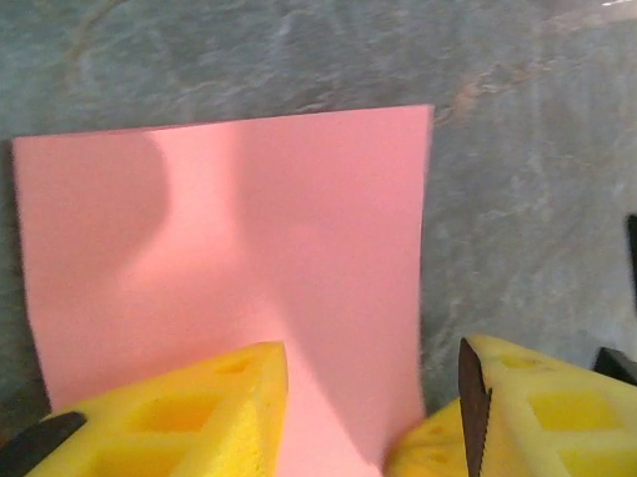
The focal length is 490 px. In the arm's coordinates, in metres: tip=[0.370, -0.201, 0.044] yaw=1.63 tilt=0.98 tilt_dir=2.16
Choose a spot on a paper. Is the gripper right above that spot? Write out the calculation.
Paper: pixel (180, 245)
Going straight down, the gripper lands at: (272, 332)
Error right in the image ≈ -0.022 m
Error up in the image ≈ 0.022 m
Image right, in the arm's axes = (cos(yaw), sin(yaw)) = (cos(1.63), sin(1.63)) = (-0.059, 0.998)
Image up, in the arm's axes = (-sin(yaw), cos(yaw)) = (-0.998, -0.059)
Move = error right × image right + error up × image up = -0.022 × (-0.059, 0.998) + 0.022 × (-0.998, -0.059) = (-0.021, -0.023) m
Goal = tip + move = (0.370, -0.201) + (-0.021, -0.023) = (0.349, -0.224) m
Distance to move = √((-0.021)² + (-0.023)²) = 0.031 m
Lined up (within 0.02 m)? 0.031 ≥ 0.02, so no
